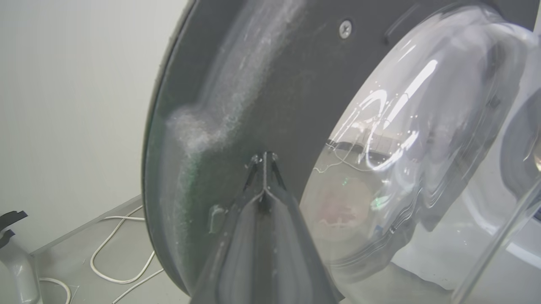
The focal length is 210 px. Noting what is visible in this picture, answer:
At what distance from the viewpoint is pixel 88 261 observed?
64.9 cm

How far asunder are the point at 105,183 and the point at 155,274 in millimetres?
371

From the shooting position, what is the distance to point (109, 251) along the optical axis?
0.683 meters

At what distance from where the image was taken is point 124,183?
0.771 meters

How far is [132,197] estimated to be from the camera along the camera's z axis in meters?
0.819

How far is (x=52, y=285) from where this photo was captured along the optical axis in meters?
0.577

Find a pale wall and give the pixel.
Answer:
[76,105]

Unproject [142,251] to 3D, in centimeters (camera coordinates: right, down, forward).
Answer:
(-42.2, 35.3, 67.8)

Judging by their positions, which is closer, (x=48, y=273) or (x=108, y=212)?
(x=48, y=273)

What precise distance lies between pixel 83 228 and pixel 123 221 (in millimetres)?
128

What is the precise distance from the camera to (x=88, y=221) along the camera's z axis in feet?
2.406

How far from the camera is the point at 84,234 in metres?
0.745

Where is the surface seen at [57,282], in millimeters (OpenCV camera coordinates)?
(-641, 416, 584)

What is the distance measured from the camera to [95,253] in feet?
2.205

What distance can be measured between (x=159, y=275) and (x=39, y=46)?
68.7cm

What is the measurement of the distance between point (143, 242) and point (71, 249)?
0.822 ft
